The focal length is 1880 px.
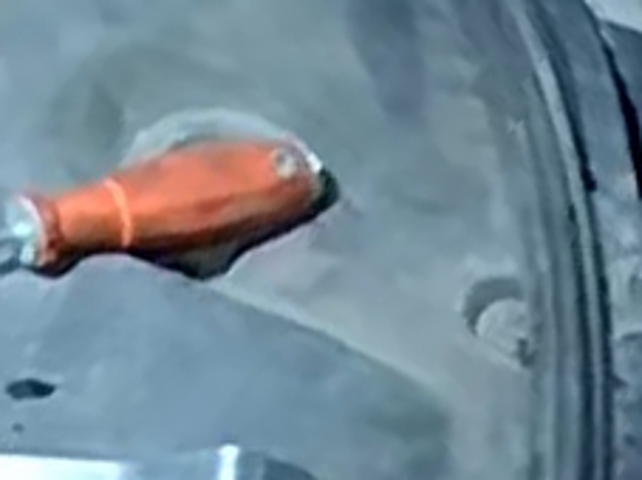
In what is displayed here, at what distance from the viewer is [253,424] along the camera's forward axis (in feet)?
2.013

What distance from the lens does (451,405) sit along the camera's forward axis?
662mm

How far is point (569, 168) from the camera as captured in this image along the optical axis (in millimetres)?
751

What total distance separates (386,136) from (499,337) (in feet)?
0.321

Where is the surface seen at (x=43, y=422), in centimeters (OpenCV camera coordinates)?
(-9.0, 5.9, 60.4)

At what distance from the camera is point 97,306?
641mm

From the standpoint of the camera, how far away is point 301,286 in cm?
67.6

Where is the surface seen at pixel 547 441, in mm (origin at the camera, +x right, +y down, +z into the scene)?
(78, 69, 646)

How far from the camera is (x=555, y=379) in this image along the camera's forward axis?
667mm

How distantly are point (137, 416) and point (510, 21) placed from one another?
0.266m

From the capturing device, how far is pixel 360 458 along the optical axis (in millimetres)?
615

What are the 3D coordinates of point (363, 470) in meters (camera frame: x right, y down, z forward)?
(0.014, 0.075, 0.612)

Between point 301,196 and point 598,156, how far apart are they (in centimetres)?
14.0

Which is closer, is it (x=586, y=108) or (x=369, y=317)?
(x=369, y=317)

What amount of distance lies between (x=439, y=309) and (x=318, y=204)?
60 millimetres

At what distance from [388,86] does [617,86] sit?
0.331 ft

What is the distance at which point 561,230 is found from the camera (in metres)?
0.721

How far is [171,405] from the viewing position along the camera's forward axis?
612 mm

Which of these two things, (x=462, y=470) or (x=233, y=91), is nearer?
(x=462, y=470)

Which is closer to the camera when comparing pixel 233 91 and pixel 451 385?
pixel 451 385

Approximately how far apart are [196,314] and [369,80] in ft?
0.509
